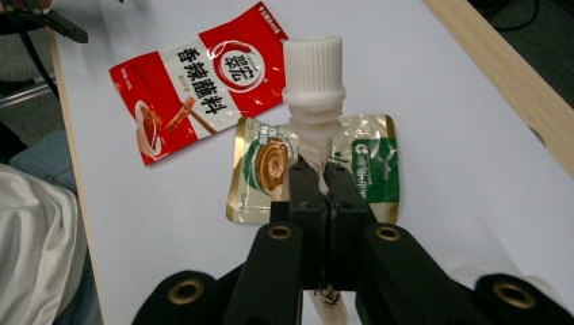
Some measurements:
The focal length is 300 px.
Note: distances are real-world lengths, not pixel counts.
(1) dist the spot at (107,309) to the spot at (131,119)?
Solution: 21.2 centimeters
(2) dist the spot at (481,99) to the spot at (41,243)?
Solution: 58.7 centimeters
(3) dist the spot at (71,102) to the spot at (148,187)?
Solution: 17.0 centimeters
(4) Tell me how far into the scene the spot at (71,102) sits, measured from the camera.
Solution: Somewhere near 37.8 centimeters.
